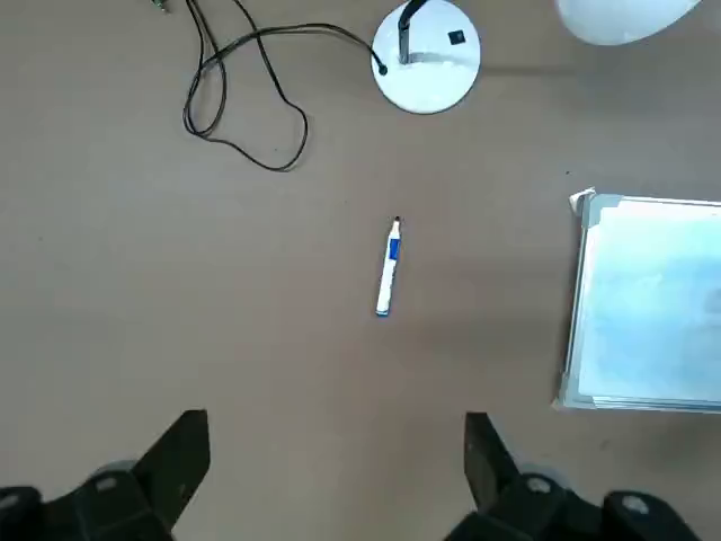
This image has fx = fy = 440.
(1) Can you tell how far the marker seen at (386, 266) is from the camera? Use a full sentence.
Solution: The camera's distance to the marker seen at (386, 266) comes out to 0.594 m.
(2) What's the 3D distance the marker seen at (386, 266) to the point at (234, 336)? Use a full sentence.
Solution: The distance separating the marker seen at (386, 266) and the point at (234, 336) is roughly 0.234 m.
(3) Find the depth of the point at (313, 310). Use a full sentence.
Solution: The distance from the camera to the point at (313, 310) is 0.608 m.
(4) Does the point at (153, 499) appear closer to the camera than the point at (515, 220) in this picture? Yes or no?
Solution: Yes.
